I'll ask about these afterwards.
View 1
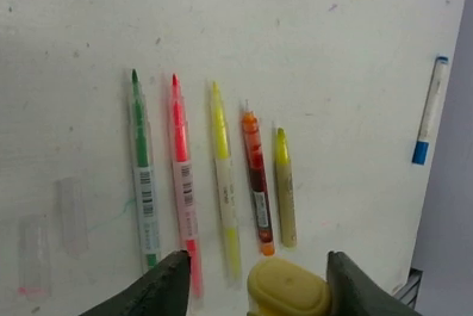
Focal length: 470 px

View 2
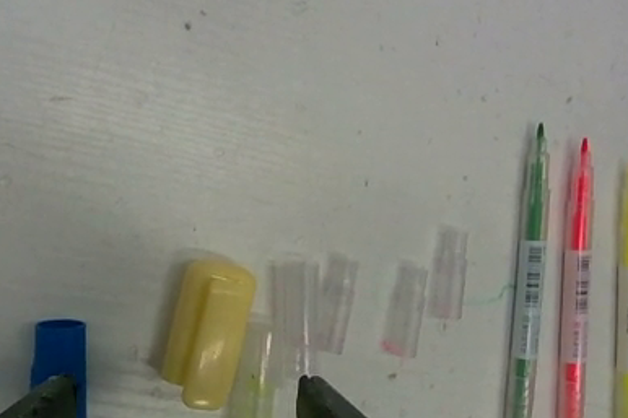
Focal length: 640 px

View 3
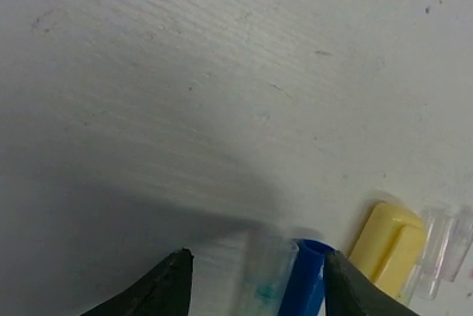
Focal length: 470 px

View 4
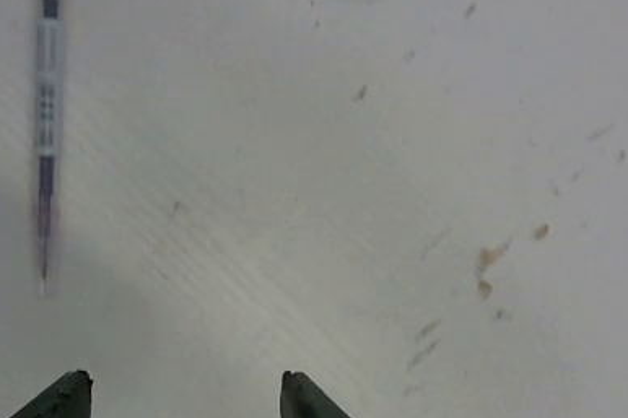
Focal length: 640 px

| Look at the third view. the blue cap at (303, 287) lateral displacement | 1.3 cm to the right |
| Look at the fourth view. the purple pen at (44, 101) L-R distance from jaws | 6.0 cm to the left |
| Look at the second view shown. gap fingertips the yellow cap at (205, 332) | 4.5 cm |
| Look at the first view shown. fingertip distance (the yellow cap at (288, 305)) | 2.2 cm |
